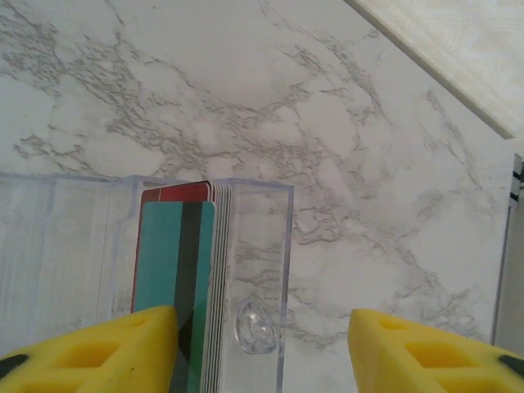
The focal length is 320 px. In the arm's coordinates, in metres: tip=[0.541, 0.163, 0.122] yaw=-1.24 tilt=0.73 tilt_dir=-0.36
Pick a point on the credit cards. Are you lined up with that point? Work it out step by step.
Credit cards: at (176, 278)
Spot straight below the gripper: (174, 279)
Gap right in the image ≈ -0.021 m
Gap up in the image ≈ 0.013 m
Image right, in the arm's axes = (cos(yaw), sin(yaw)) = (cos(-1.24), sin(-1.24)) = (0.325, -0.946)
Image up, in the arm's axes = (-sin(yaw), cos(yaw)) = (0.946, 0.325)
Move = gap right * image right + gap up * image up = -0.021 * (0.325, -0.946) + 0.013 * (0.946, 0.325) = (0.005, 0.024) m
Target = tip + move = (0.541, 0.163) + (0.005, 0.024) = (0.546, 0.187) m
Distance to move = sqrt(0.005^2 + 0.024^2) = 0.025 m
Lined up (within 0.02 m)? 0.025 >= 0.02, so no
